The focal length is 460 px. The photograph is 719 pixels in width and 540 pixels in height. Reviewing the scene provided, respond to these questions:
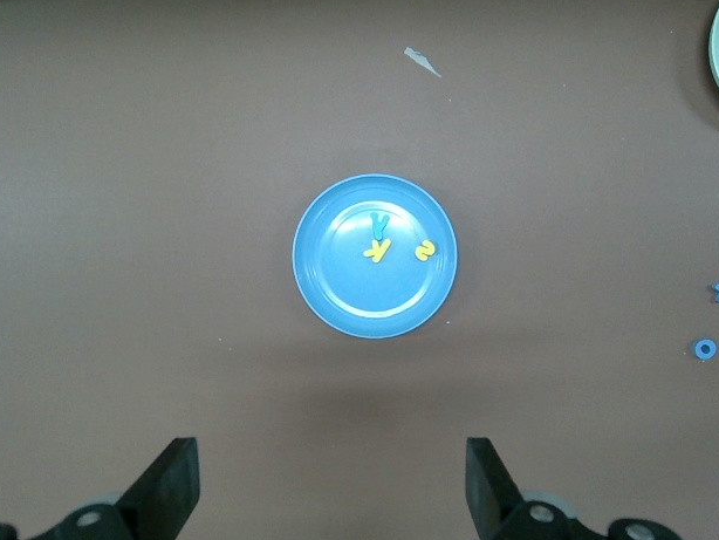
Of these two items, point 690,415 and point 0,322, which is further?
point 0,322

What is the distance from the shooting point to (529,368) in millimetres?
565

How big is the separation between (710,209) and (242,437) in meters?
0.649

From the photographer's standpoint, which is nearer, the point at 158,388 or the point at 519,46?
the point at 519,46

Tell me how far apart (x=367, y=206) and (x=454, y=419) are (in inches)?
11.45

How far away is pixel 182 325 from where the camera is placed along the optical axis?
0.586 metres

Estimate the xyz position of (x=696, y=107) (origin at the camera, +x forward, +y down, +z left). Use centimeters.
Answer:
(53.8, -19.5, -40.3)

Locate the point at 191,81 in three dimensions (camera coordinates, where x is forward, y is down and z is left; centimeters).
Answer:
(56.6, -23.5, 20.9)

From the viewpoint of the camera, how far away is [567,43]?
541 mm

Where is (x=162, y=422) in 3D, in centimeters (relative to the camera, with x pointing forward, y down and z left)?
(59.4, 20.1, 26.0)

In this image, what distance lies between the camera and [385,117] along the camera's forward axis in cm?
55.7

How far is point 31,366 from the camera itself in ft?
1.967

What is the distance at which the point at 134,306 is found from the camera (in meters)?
0.588

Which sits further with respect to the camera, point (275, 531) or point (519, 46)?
point (275, 531)

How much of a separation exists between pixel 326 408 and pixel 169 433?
213 mm

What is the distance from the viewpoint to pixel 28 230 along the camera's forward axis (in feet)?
1.932

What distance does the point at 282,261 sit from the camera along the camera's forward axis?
0.574 meters

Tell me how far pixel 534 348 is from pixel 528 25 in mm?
392

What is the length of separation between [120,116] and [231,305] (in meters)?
0.277

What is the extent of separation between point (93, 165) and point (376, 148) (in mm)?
363

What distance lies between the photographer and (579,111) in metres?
0.545
